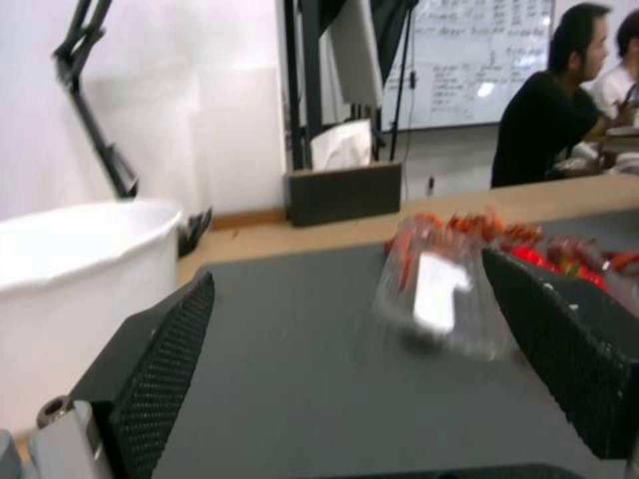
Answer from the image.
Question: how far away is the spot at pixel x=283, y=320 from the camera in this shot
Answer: 33.8 cm

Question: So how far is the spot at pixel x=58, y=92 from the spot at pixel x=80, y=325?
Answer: 55.9 cm

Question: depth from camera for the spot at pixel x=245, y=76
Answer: 60.2 cm

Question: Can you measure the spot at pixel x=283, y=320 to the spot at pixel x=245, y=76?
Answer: 40.7 cm

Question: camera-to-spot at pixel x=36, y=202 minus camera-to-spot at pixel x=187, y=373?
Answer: 53.7 cm

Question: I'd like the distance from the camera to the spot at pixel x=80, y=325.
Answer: 22.6 cm

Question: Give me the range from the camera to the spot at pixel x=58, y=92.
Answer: 60.3 cm

